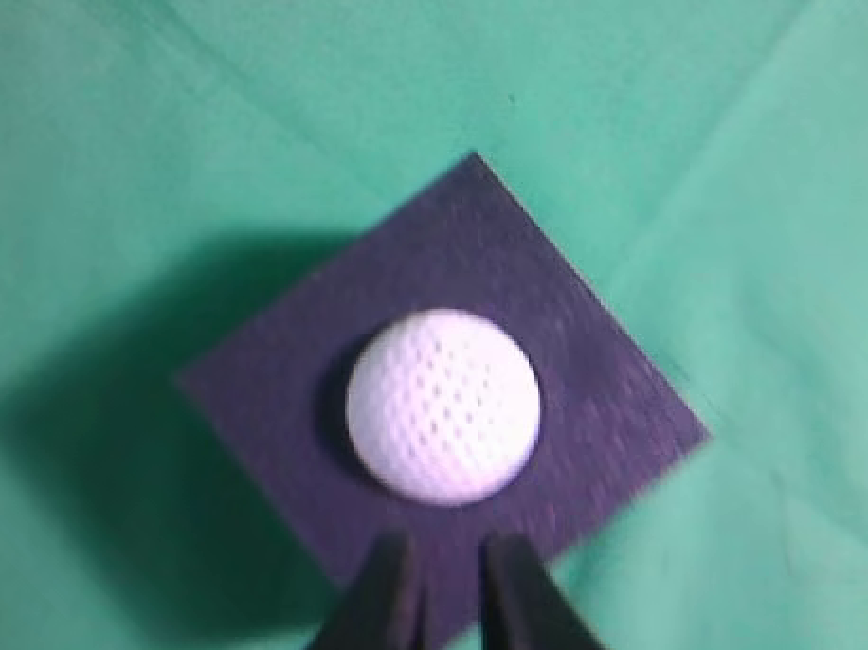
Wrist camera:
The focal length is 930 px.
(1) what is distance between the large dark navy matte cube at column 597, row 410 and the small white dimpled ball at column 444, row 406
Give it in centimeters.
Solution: around 3.6 cm
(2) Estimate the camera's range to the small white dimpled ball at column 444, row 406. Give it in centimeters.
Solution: around 18.2 cm
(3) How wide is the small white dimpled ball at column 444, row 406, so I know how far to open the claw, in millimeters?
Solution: around 40 mm
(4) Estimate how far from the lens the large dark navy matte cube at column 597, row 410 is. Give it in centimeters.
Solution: around 19.7 cm
